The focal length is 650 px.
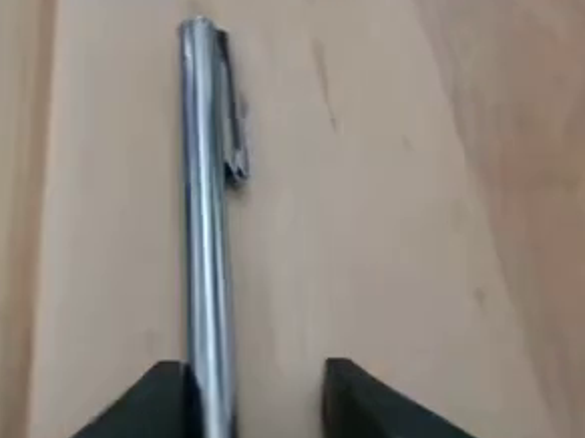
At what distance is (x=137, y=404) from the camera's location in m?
0.082

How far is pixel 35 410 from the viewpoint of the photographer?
8.6 centimetres

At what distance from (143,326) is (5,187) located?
35 millimetres

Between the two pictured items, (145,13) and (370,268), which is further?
(145,13)

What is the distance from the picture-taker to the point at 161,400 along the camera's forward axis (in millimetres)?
85

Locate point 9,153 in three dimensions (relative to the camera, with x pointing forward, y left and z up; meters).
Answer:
(0.108, 0.049, 0.011)

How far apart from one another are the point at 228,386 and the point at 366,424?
19mm

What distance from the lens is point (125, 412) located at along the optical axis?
80mm

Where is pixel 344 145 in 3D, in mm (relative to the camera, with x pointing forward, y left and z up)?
(116, -8, 12)

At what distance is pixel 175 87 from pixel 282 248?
0.123 feet

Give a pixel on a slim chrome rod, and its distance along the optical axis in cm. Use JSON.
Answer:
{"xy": [206, 234], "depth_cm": 10.0}

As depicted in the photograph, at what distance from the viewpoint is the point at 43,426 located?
8.5 cm

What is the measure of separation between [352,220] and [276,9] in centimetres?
4.9

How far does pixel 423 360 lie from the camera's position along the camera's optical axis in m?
0.098

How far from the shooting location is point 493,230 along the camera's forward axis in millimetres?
110

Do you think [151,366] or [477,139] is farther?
[477,139]

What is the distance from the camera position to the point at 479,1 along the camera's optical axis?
0.142 metres
